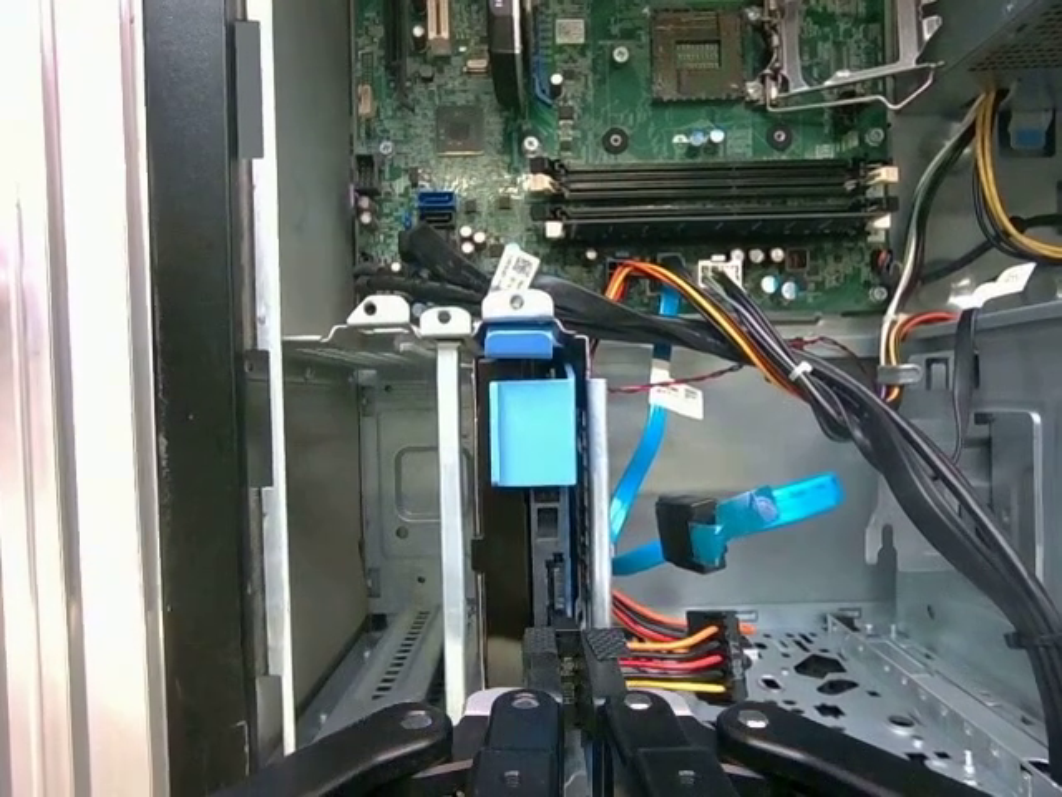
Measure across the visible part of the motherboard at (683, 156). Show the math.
Actual size ~ 24.0 cm
Endpoints: (355, 156), (886, 156)
Size in pixels = 886 - 355 = 531 px
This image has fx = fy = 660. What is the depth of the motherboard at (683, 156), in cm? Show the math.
Depth = focal length * actual size / size in pixels = 660 * 24.0 / 531 = 29.8 cm
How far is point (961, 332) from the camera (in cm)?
23.6
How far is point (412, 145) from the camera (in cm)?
30.0
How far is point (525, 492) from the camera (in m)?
0.167
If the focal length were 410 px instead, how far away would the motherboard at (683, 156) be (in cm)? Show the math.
Depth = focal length * actual size / size in pixels = 410 * 24.0 / 531 = 18.5 cm
